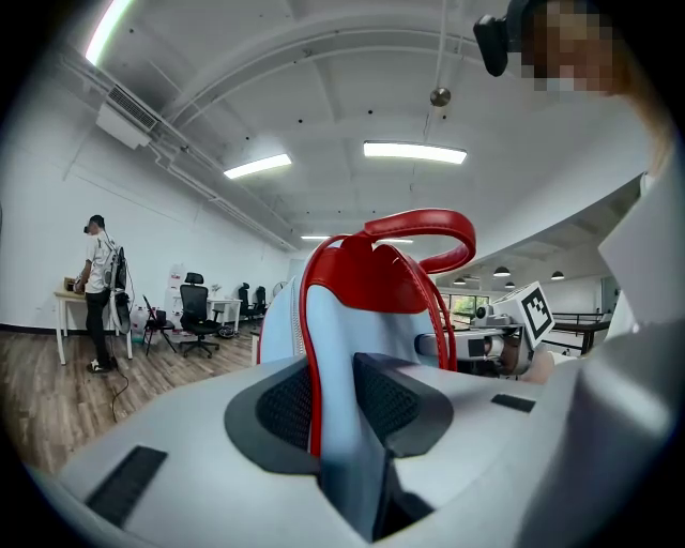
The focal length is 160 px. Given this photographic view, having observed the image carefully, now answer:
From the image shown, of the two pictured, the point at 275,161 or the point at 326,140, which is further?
the point at 326,140

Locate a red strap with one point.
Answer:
[315, 387]

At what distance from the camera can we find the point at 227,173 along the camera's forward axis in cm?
206.6

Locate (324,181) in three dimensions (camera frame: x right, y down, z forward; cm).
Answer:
(-39.2, -223.7, 356.8)

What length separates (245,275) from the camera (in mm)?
4423

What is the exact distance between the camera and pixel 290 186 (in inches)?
151.14

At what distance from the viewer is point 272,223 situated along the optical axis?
200.91 inches

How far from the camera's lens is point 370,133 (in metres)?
2.125

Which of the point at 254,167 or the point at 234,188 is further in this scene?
the point at 234,188

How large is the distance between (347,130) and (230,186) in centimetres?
300.2

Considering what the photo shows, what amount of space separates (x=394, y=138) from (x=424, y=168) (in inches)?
38.51

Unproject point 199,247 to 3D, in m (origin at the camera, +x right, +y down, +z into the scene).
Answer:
(-3.129, -0.582, 2.876)

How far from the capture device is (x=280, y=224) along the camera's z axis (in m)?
5.573

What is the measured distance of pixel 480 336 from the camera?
0.421 feet

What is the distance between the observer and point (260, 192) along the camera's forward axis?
13.308 feet

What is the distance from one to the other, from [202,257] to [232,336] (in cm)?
191.3

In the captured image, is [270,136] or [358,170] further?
[358,170]

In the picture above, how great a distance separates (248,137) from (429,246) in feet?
18.955
